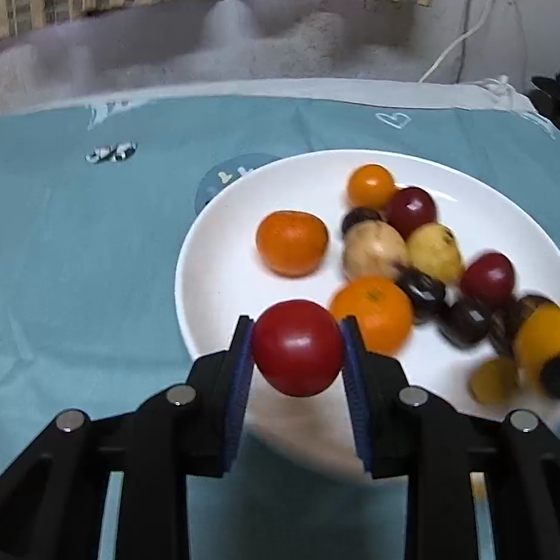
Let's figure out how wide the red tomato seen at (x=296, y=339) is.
2.7 centimetres.
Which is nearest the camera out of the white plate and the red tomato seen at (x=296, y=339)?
The red tomato.
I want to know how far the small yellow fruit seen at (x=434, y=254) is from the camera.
21.3 centimetres.
